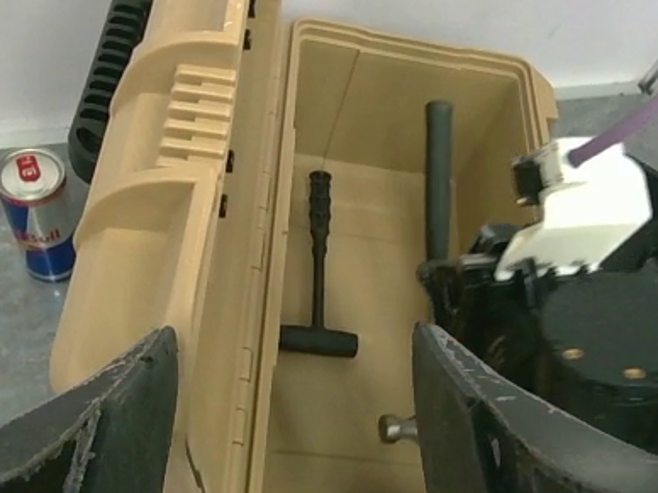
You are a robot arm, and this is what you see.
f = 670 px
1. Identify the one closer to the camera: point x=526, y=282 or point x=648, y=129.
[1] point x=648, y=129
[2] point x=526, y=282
2
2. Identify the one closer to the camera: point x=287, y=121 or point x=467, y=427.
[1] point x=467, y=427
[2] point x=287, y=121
1
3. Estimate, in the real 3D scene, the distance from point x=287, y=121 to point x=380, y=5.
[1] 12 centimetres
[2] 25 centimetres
2
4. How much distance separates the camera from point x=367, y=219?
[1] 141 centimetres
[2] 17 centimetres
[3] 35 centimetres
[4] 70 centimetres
4
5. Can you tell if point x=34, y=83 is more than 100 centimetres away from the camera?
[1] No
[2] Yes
1
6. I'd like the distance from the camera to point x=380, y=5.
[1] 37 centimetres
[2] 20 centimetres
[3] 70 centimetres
3
